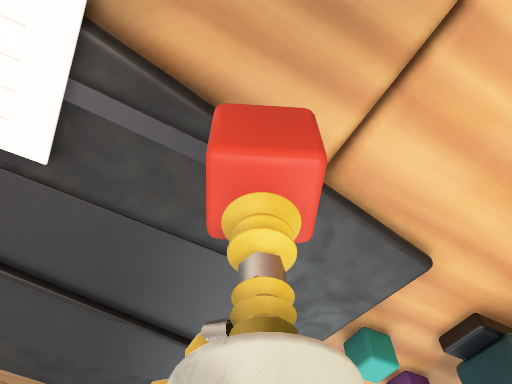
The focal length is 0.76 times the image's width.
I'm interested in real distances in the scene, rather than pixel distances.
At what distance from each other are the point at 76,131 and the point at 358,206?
0.195m

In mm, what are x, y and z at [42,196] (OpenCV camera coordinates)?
(-141, 3, 258)

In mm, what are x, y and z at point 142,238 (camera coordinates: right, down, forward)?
(-82, 33, 281)

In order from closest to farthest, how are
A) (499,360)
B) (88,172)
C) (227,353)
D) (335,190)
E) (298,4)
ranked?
(227,353), (298,4), (88,172), (335,190), (499,360)

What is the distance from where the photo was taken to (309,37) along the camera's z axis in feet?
0.716

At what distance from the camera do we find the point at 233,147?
10.9cm

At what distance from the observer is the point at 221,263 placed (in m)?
0.298

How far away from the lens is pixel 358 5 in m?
0.209

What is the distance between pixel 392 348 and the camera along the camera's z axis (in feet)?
1.217

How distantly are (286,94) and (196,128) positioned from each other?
58 mm

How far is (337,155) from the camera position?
27.2 centimetres

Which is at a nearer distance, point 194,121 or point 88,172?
point 194,121

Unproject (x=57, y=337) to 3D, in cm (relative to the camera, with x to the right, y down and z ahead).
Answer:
(-17.8, 13.0, 35.1)

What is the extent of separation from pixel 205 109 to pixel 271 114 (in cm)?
11.0

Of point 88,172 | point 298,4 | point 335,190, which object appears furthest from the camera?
point 335,190

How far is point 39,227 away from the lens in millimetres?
274

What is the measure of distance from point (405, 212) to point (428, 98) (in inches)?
3.57

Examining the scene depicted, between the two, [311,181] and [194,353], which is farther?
[311,181]

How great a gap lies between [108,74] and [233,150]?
0.457ft

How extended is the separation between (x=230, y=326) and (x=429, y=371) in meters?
0.417

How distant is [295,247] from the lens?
0.359 feet

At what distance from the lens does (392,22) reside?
0.214m
